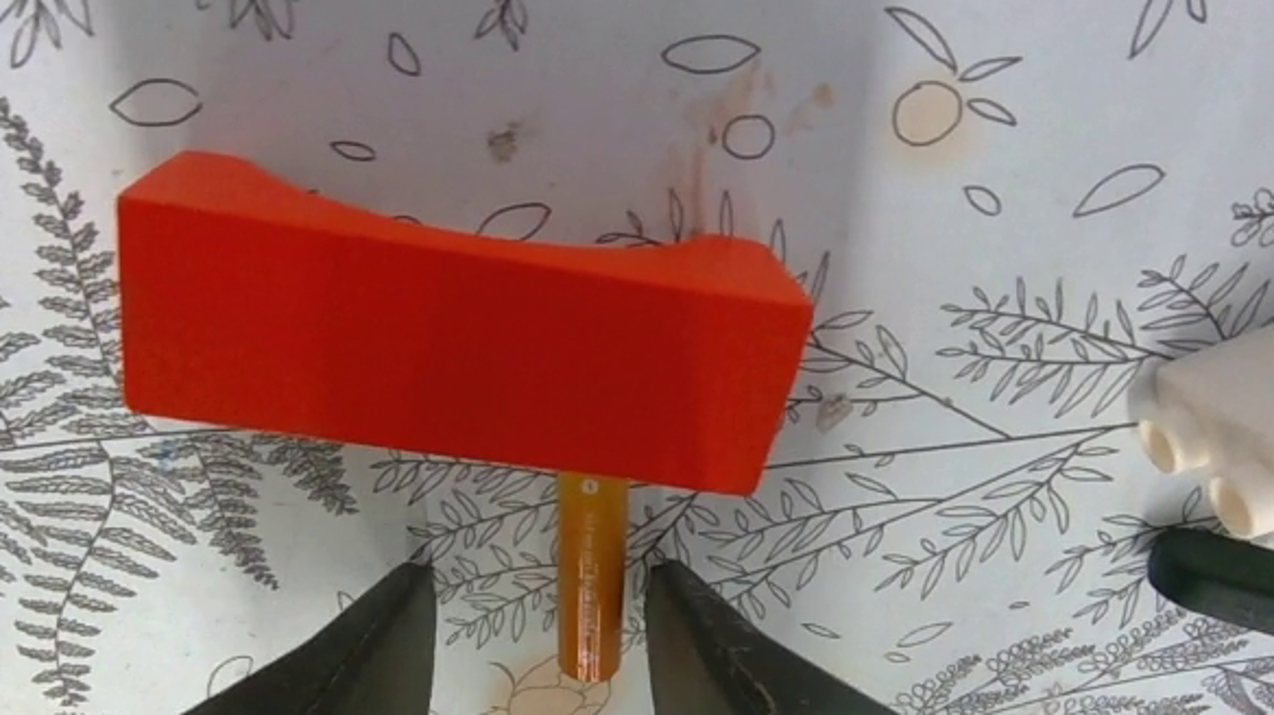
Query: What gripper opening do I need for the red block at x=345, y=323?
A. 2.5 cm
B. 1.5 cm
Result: A. 2.5 cm
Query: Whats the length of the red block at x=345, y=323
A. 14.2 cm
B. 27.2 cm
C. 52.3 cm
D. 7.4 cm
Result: D. 7.4 cm
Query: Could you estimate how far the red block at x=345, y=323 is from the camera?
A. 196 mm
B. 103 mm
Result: B. 103 mm
